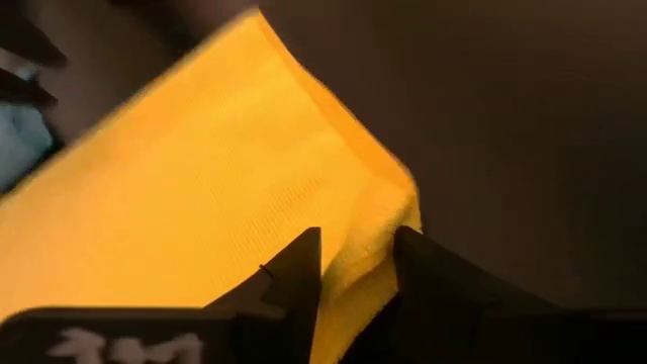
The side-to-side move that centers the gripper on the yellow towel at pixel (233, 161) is 5.8 centimetres to the left.
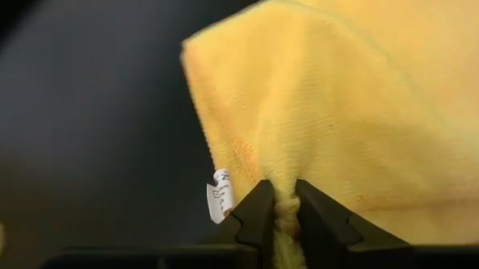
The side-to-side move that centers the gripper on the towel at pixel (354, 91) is 3.3 centimetres to the right.
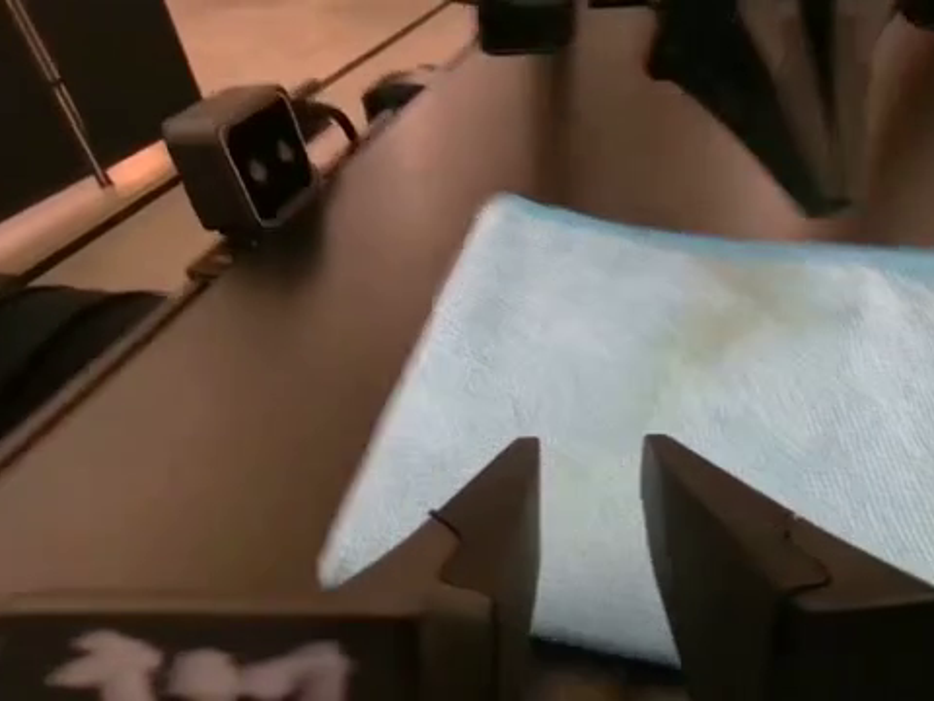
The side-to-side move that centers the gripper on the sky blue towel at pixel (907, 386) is 10.0 centimetres to the right.
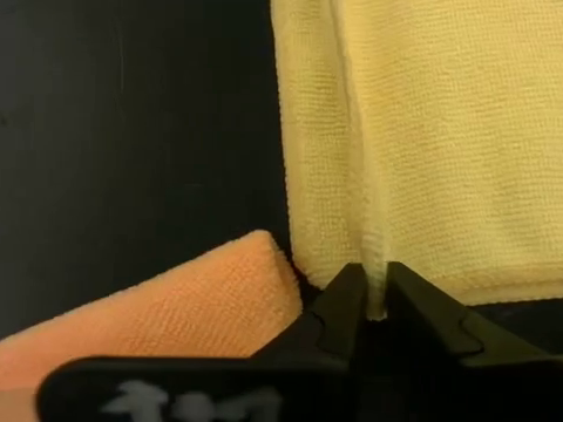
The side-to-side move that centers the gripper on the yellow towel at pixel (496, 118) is 4.1 centimetres to the right.
